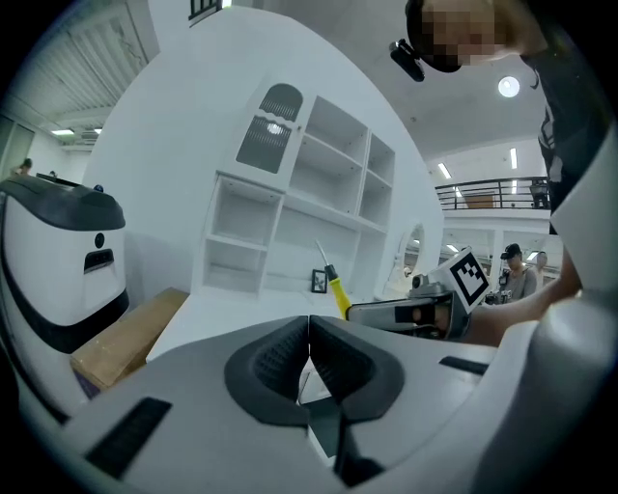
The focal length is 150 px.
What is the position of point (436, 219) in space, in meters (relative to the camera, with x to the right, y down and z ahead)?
(1.999, -0.398, 1.813)

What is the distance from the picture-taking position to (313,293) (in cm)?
94.8

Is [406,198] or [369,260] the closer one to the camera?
[369,260]

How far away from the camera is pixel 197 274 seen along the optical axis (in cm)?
51.1

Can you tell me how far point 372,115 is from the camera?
1.12 m

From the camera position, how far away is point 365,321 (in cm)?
15.5

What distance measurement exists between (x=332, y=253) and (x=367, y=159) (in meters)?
0.68

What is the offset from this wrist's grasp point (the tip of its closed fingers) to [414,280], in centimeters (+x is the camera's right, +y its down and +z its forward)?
(15.5, 0.0, 8.1)

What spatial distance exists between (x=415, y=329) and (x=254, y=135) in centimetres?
77.5

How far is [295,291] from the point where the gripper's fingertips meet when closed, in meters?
0.85

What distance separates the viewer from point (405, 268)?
58.57 inches

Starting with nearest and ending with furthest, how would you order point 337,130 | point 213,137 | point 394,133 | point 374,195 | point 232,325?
point 232,325
point 213,137
point 337,130
point 374,195
point 394,133

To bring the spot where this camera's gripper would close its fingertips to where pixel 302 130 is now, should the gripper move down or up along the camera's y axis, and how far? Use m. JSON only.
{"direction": "up", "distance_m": 0.607}

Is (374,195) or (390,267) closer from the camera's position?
(374,195)

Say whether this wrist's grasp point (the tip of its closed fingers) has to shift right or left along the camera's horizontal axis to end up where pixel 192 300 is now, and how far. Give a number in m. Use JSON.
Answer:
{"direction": "left", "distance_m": 0.453}

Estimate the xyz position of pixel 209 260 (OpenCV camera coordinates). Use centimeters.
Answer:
(-49.4, 8.0, 65.2)

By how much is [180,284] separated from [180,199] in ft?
1.57

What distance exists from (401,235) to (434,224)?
98.5 cm

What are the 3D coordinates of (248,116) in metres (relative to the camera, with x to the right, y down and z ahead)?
(-0.261, -0.573, 0.497)

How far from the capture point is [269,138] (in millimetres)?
549

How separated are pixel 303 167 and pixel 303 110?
0.34 metres

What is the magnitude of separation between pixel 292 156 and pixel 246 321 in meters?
0.70

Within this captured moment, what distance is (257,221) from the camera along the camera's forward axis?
809mm

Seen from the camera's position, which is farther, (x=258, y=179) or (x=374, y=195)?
(x=374, y=195)

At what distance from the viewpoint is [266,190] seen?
1.920 feet

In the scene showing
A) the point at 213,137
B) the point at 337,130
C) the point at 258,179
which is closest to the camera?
the point at 258,179

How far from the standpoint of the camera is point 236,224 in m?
0.77
